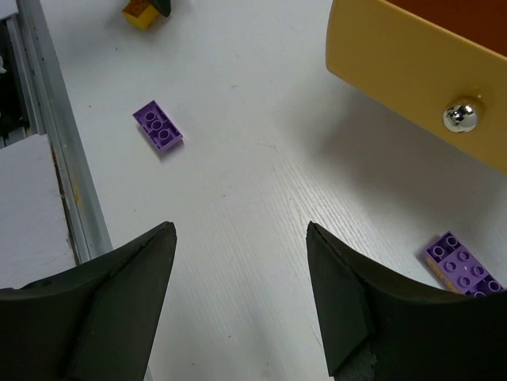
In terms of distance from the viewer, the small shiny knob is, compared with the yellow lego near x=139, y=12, closer.
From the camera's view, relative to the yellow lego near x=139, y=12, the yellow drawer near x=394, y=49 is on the right.
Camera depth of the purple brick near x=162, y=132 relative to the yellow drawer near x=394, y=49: farther.
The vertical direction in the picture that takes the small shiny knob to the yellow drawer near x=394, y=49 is up.
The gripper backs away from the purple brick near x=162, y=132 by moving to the right.
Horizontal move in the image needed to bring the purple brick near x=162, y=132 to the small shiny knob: right.
